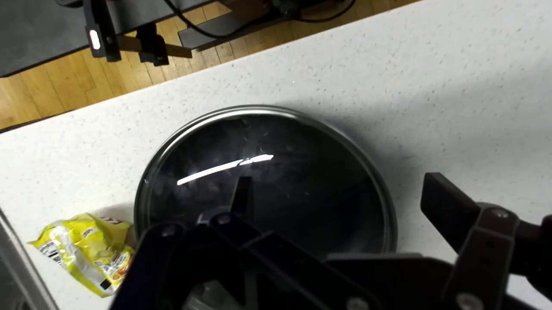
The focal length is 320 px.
> Figure out whether pixel (422, 227) or pixel (114, 72) is nearer the camera.
pixel (422, 227)
> Depth to pixel (504, 184), please. No need to be exact.
360 millimetres
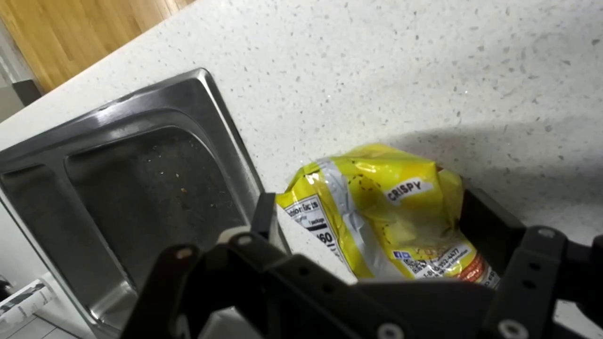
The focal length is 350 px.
> Figure out whether pixel (436, 284) or pixel (492, 165) is nearer the camera.
pixel (436, 284)
> Depth to pixel (52, 178), please. No need to be exact.
705 millimetres
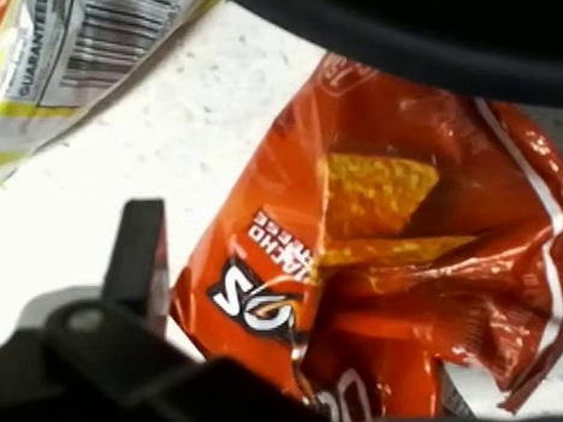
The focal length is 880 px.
> Figure out whether pixel (102, 263) or pixel (253, 78) is nearer the camera.
pixel (253, 78)
> Depth to pixel (472, 227), please. No need to be exact.
208 millimetres
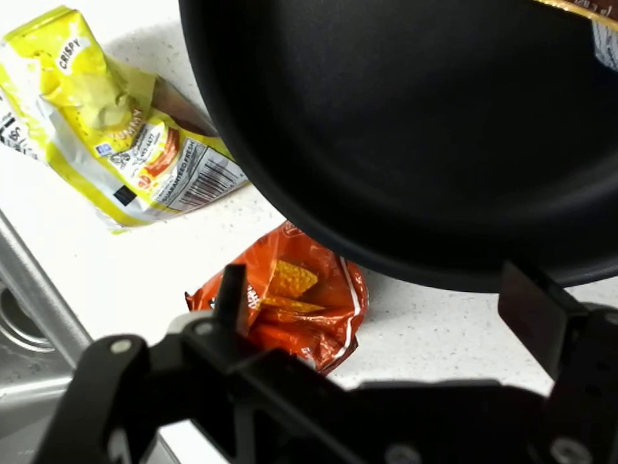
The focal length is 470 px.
> Depth to pixel (401, 125), please. No need to be exact.
262 millimetres
